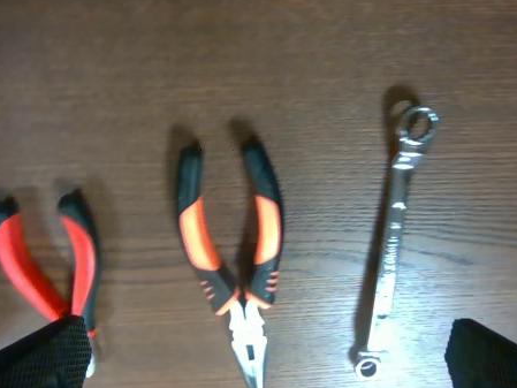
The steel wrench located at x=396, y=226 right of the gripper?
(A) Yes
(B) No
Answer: (A)
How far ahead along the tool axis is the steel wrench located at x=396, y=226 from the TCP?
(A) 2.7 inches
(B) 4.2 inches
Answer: (B)
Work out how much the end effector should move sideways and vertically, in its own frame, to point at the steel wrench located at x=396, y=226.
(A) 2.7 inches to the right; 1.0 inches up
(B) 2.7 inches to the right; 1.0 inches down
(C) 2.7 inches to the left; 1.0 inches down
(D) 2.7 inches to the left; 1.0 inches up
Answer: (B)
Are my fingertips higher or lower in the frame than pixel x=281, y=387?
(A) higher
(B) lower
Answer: (A)
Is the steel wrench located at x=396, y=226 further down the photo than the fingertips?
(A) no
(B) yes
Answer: (A)
